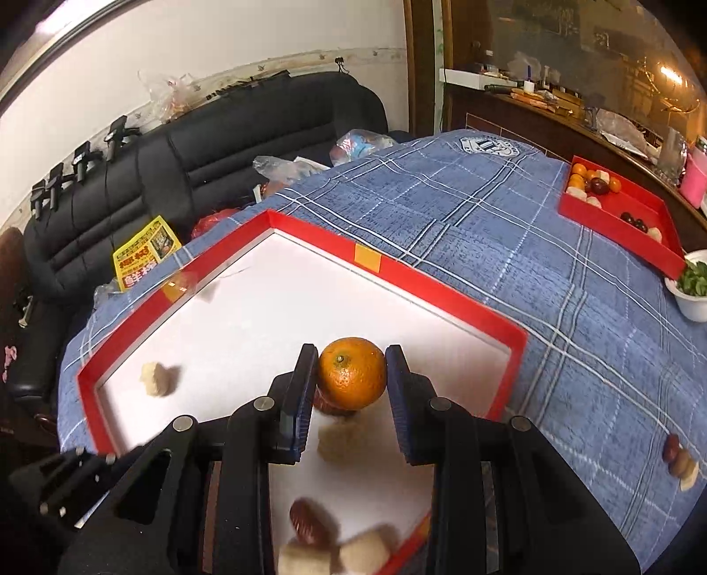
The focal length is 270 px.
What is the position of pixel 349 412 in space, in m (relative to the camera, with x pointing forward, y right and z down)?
(0.155, 0.000, 0.075)

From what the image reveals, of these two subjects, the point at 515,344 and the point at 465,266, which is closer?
the point at 515,344

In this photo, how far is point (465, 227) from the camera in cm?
26.9

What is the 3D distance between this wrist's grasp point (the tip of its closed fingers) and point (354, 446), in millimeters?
57

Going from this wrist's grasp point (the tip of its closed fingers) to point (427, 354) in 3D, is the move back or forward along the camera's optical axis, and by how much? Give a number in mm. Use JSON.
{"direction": "forward", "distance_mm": 48}

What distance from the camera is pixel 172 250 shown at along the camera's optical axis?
61.2 cm

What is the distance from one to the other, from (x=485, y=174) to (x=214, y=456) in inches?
17.50

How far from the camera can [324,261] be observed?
24.1 cm

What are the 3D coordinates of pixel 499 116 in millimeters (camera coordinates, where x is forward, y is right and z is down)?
(676, 501, -576)

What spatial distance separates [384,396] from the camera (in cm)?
15.9

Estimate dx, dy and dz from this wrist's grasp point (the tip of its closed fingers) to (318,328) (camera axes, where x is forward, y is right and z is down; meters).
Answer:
(0.068, -0.024, -0.007)

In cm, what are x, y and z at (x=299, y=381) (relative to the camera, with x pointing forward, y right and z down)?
(8.7, -1.7, 3.1)

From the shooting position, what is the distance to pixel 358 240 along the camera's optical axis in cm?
26.8

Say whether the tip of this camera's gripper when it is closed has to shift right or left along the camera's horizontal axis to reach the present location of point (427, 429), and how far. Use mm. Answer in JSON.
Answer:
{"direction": "right", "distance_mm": 21}

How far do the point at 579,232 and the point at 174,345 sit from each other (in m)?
0.47

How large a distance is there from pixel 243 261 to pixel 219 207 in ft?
2.62

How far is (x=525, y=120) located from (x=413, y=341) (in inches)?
33.21

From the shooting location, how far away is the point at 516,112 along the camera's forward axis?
1.963 ft

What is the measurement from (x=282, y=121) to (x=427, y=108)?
715 millimetres

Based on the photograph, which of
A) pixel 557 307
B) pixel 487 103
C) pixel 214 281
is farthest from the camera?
pixel 487 103

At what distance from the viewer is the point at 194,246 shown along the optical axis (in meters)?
0.27

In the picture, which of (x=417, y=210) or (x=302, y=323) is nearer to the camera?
(x=302, y=323)

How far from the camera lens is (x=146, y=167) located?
0.73 m

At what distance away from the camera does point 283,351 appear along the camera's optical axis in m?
0.19

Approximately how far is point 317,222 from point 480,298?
185mm

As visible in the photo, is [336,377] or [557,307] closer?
[336,377]

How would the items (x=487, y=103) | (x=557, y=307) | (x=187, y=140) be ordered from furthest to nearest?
1. (x=187, y=140)
2. (x=487, y=103)
3. (x=557, y=307)
